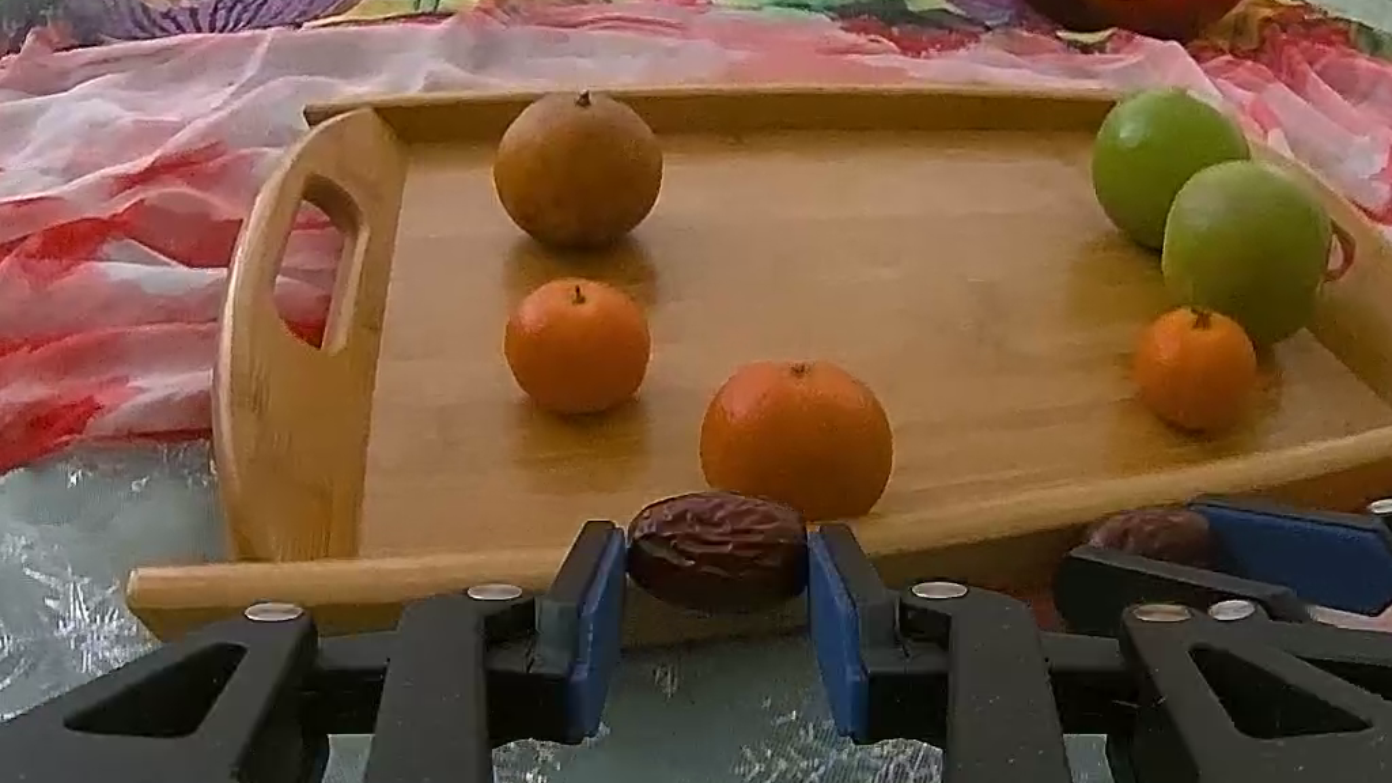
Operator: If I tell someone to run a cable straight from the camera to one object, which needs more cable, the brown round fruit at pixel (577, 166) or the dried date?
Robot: the brown round fruit
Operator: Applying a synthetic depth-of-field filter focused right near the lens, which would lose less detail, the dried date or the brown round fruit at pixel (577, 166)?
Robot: the dried date
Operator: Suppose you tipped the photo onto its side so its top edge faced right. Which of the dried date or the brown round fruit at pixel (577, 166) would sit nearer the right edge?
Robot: the brown round fruit
